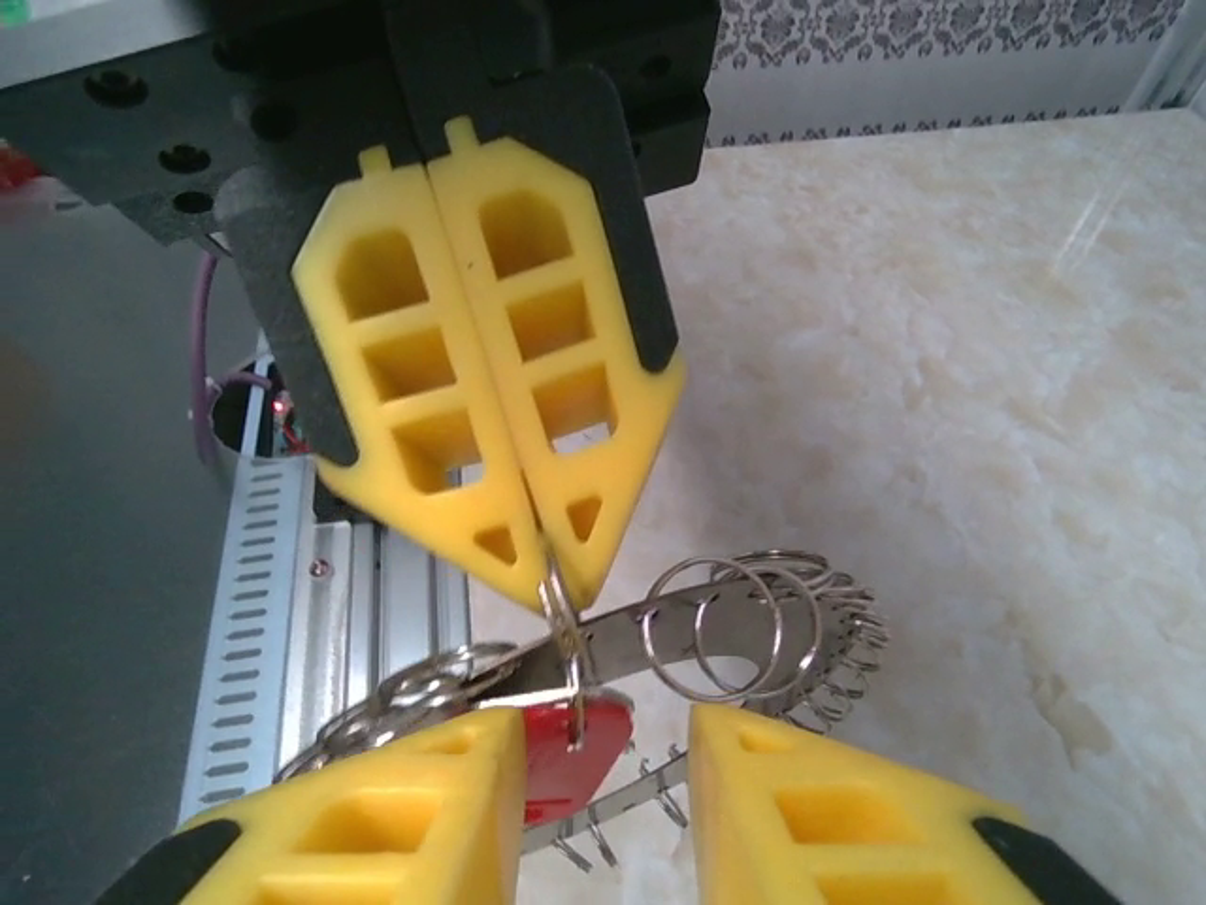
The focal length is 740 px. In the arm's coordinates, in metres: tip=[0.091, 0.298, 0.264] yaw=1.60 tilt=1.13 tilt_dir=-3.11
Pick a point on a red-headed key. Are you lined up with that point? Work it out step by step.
Red-headed key: pixel (573, 753)
Spot straight below the gripper: below the picture
Offset right in the picture ≈ -0.005 m
Offset up in the picture ≈ 0.006 m
Picture right, in the arm's axes = (cos(yaw), sin(yaw)) = (cos(1.60), sin(1.60)) = (-0.029, 1.000)
Picture up, in the arm's axes = (-sin(yaw), cos(yaw)) = (-1.000, -0.029)
Move = offset right * picture right + offset up * picture up = -0.005 * (-0.029, 1.000) + 0.006 * (-1.000, -0.029) = (-0.006, -0.005) m
Goal = tip + move = (0.091, 0.298) + (-0.006, -0.005) = (0.085, 0.293) m
Length of the move = sqrt((-0.006)^2 + (-0.005)^2) = 0.008 m
Lined up (within 0.02 m)? 0.008 < 0.02, so yes
